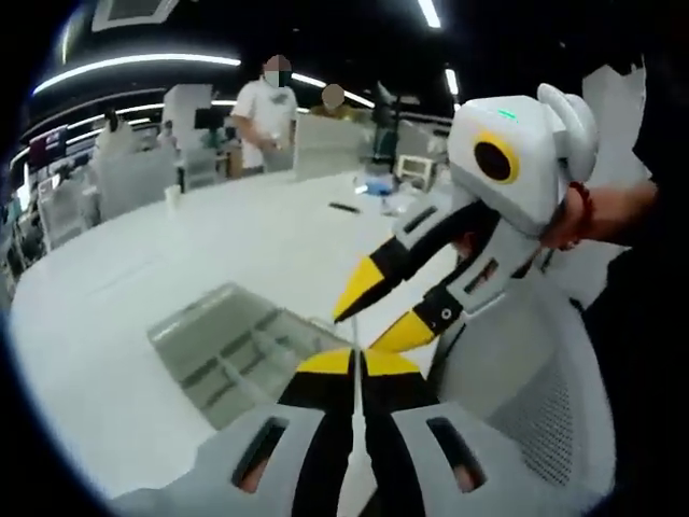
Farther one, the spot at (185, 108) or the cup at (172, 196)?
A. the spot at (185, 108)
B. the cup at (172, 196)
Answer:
A
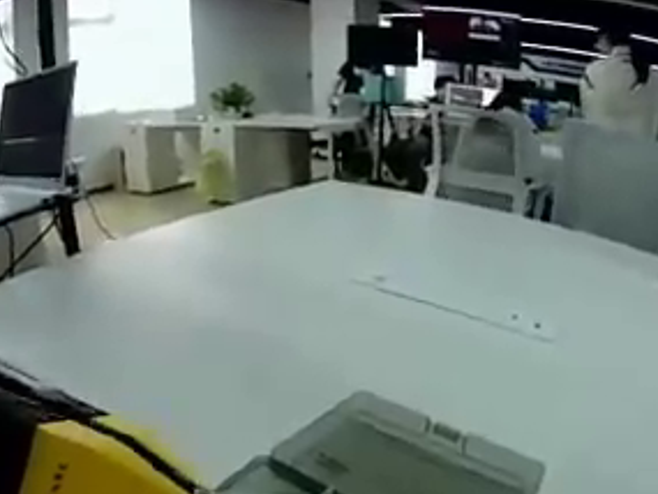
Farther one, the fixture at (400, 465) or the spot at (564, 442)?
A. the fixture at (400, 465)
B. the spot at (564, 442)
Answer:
B
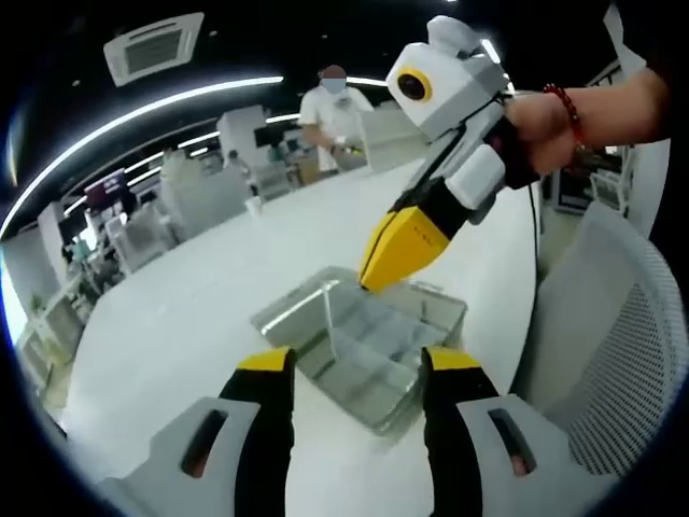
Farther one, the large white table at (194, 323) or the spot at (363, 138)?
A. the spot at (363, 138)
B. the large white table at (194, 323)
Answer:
A
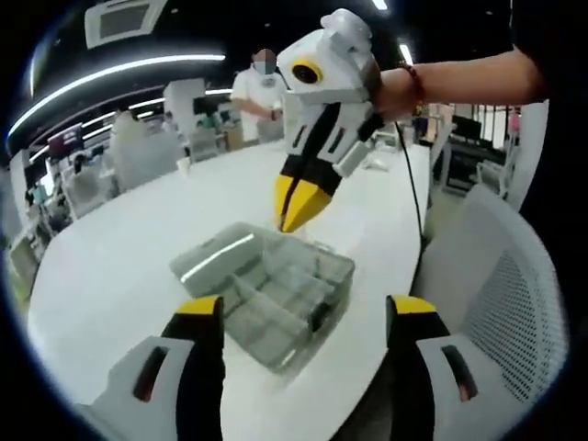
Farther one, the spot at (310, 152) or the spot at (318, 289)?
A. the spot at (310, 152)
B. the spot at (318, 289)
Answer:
B
